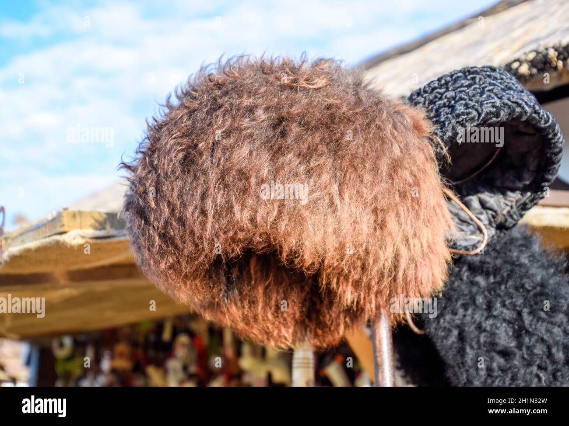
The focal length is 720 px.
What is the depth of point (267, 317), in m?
0.674
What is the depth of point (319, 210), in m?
0.574
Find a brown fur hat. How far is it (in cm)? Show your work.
Location: (288, 199)
Opposite edges: (124, 165), (447, 229)
Apparent span = sqrt((447 - 124)^2 + (229 - 165)^2) = 329 px
True span ≈ 27.4 cm
Depth = focal length * true span / apparent span = 720 * 27.4 / 329 = 60.0 cm
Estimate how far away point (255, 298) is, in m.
0.658
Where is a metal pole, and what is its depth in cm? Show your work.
Location: (383, 352)
Opposite edges: (381, 312), (385, 386)
Apparent span = sqrt((385 - 381)^2 + (386 - 312)^2) = 74 px
True span ≈ 7.9 cm
Depth = focal length * true span / apparent span = 720 * 7.9 / 74 = 76.9 cm
